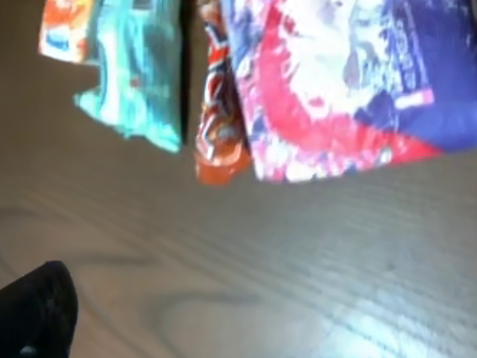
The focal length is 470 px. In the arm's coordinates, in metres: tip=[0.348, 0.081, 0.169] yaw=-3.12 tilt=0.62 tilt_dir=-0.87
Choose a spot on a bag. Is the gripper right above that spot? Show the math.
Bag: pixel (364, 27)
Spot straight below the gripper: (428, 194)
Gap right in the image ≈ -0.016 m
Gap up in the image ≈ 0.079 m
Image right, in the arm's axes = (cos(yaw), sin(yaw)) = (cos(-3.12), sin(-3.12)) = (-1.000, -0.022)
Image up, in the arm's axes = (-sin(yaw), cos(yaw)) = (0.022, -1.000)
Move = gap right · image right + gap up · image up = -0.016 · (-1.000, -0.022) + 0.079 · (0.022, -1.000) = (0.018, -0.079) m
Target = tip + move = (0.348, 0.081) + (0.018, -0.079) = (0.366, 0.002) m
Distance to move = √(0.018² + (-0.079)²) = 0.081 m
Lined up (within 0.02 m)? 0.081 ≥ 0.02, so no
